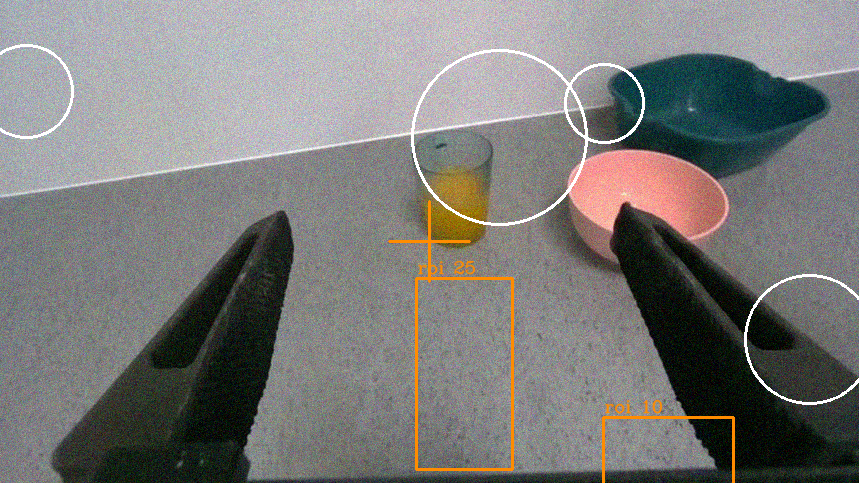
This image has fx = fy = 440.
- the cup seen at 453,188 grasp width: 7.4 cm
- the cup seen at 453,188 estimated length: 13.0 cm
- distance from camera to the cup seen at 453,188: 43.6 cm
